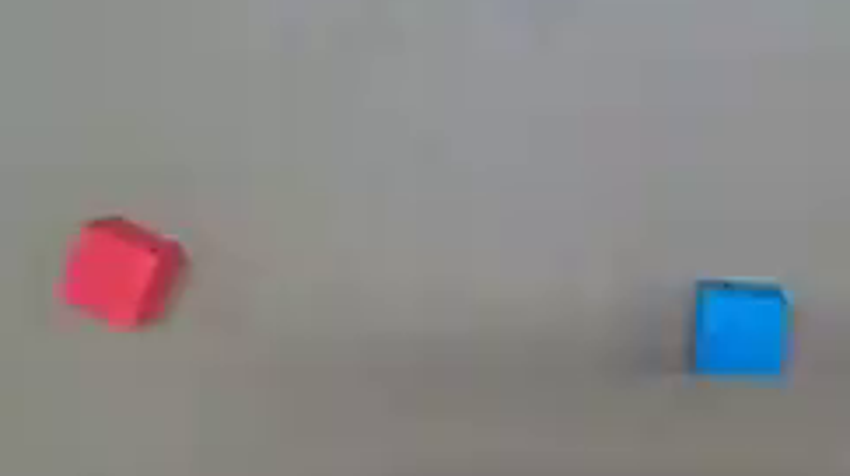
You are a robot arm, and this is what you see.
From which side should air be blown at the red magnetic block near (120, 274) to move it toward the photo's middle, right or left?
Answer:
left
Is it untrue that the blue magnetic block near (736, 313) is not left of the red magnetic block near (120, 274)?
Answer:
no
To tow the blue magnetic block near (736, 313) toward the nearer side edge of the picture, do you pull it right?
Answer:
yes
